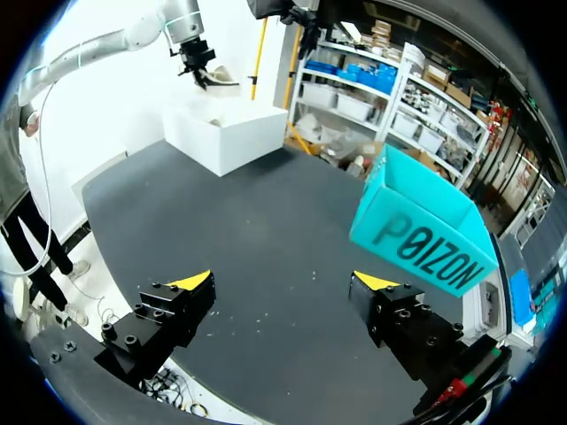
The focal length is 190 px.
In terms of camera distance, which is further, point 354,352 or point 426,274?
point 426,274

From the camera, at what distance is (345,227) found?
0.426 m

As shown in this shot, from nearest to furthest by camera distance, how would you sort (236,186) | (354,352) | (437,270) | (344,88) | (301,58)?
(354,352) → (437,270) → (236,186) → (301,58) → (344,88)

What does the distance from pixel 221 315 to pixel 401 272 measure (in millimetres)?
382

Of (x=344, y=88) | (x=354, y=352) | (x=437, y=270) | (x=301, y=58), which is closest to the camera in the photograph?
(x=354, y=352)

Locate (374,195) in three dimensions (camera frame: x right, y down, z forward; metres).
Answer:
(0.167, -0.027, 0.319)

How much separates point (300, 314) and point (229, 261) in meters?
0.154

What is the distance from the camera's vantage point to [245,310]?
0.852 ft

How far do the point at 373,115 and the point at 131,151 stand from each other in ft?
8.164

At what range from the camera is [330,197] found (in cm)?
49.9

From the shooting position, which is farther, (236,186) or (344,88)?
(344,88)

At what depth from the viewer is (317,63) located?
68.57 inches

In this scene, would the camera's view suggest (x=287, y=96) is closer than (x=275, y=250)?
No

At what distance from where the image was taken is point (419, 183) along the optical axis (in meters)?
0.480

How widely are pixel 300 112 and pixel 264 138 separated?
2.231 m

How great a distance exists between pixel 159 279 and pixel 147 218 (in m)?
0.162

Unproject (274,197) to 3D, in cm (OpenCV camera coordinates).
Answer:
(-2.4, -3.2, 46.3)

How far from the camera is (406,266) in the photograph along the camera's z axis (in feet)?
1.147

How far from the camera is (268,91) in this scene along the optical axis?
6.344 ft

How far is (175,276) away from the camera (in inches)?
10.72

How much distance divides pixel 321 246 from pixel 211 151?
1.182 feet

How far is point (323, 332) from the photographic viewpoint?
24.9cm

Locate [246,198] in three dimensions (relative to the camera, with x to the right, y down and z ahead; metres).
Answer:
(-0.089, -0.027, 0.442)
